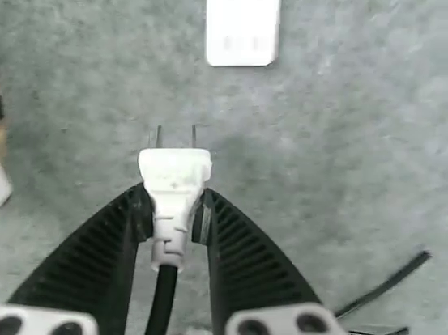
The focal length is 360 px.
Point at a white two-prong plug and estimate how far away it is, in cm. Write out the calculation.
Pixel: (175, 173)
Edge pixels: (174, 148), (174, 265)
Apparent size = 265 - 148 = 117 px
True size ≈ 3.6 cm
Depth = focal length * true size / apparent size = 360 * 3.6 / 117 = 11.1 cm
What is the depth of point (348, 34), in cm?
17.9
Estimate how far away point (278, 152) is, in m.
0.210
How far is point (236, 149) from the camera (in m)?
0.209
